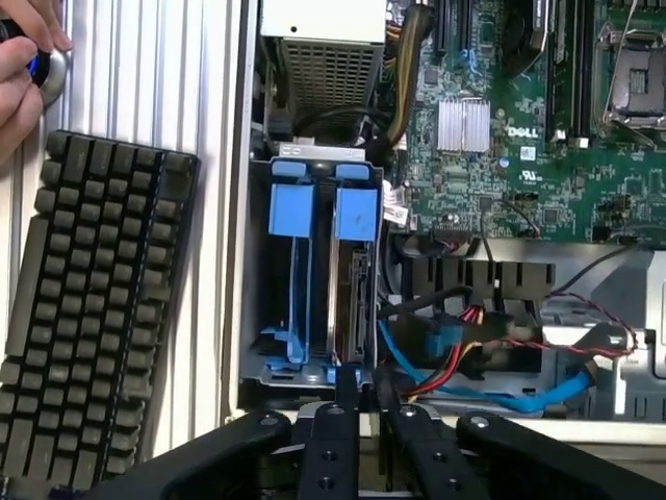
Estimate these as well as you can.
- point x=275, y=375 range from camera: 8.9 inches
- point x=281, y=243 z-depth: 9.8 inches
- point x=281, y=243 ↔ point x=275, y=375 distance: 3.0 inches
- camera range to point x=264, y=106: 8.9 inches
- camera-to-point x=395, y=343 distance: 10.4 inches
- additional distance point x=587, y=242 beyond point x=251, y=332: 4.1 inches
